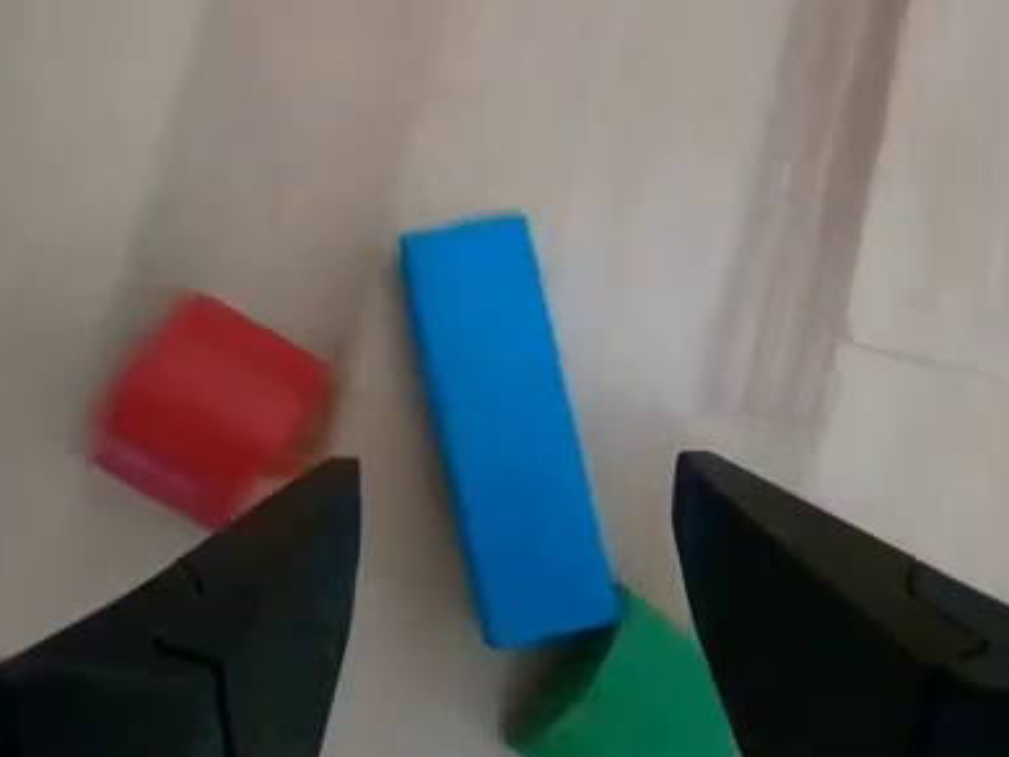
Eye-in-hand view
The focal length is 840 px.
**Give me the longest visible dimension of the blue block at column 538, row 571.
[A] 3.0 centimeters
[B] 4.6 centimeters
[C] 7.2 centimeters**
[C] 7.2 centimeters

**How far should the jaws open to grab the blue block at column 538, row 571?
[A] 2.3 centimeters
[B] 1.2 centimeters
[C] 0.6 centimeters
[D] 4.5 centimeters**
[A] 2.3 centimeters

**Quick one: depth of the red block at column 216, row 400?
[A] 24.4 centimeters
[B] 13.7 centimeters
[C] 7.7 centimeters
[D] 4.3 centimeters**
[B] 13.7 centimeters

